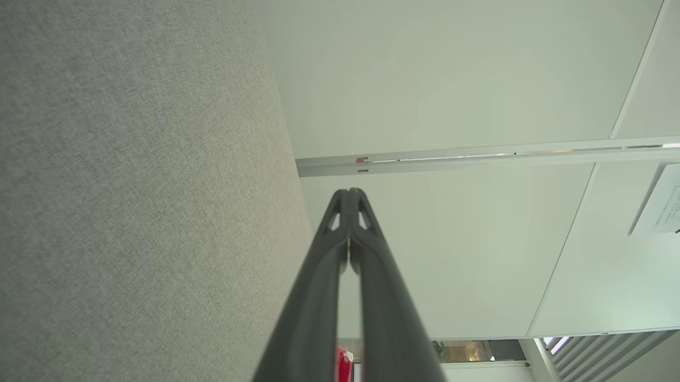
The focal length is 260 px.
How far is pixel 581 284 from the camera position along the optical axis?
3.126 ft

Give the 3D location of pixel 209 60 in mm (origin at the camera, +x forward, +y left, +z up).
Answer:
(232, 119, 113)

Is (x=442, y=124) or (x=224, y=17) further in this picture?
(x=442, y=124)

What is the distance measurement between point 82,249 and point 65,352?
0.174ft

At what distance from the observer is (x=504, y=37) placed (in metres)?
0.589

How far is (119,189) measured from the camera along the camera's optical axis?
0.489 feet

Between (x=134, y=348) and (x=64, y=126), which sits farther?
(x=134, y=348)

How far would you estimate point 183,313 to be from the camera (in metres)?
0.194

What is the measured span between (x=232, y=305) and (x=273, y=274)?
94mm

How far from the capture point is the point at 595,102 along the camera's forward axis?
2.058ft

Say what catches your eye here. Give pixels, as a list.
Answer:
- garment (343, 366)

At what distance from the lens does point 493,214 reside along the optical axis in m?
0.851

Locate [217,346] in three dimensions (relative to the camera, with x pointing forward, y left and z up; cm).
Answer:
(23.0, 11.2, -15.0)

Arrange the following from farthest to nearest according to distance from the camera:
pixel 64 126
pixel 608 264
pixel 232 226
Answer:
pixel 608 264, pixel 232 226, pixel 64 126

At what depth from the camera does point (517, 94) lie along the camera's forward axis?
0.650 m

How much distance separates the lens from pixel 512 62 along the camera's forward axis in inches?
24.13

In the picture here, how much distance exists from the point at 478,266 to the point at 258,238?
37.49 inches

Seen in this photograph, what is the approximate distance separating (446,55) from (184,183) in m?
0.657
